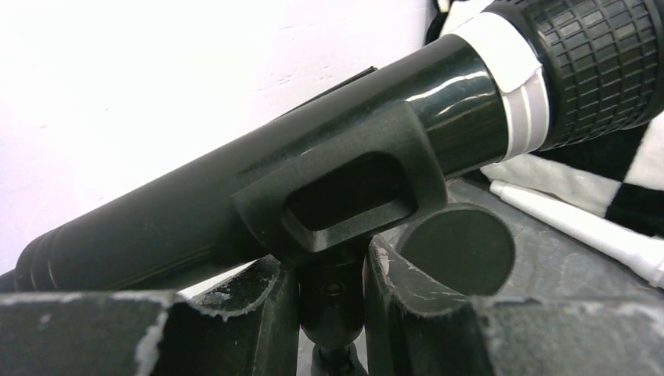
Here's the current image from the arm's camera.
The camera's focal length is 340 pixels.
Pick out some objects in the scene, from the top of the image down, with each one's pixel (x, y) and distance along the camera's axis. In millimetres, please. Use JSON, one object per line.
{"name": "black and white checkered cloth", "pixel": [618, 177], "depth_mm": 343}
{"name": "black round disc", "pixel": [467, 248], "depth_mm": 302}
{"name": "white plastic rod", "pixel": [644, 255], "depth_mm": 338}

